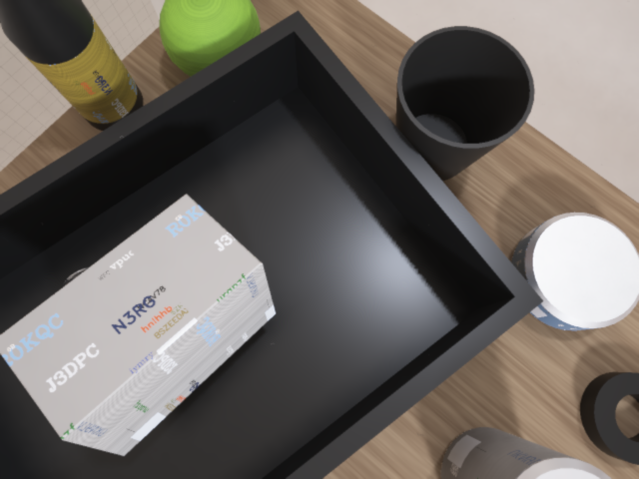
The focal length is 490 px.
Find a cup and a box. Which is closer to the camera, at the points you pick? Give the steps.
Cup: pixel (461, 96), depth: about 38.0 cm
Box: pixel (139, 328), depth: about 24.3 cm
Compare the depths: 24.3 < 38.0
Closer to the camera: box
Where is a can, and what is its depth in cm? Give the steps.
Position in the image: (579, 271)
Opposite edges: (558, 216), (601, 327)
Span in the image = sqrt((601 - 558)^2 + (327 - 216)^2) = 119 px
Actual span: about 8.3 cm
Depth = focal length * actual span / span in the image = 490 * 8.3 / 119 = 34.2 cm
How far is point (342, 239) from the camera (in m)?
0.383
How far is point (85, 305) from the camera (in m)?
0.249
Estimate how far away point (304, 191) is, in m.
0.392
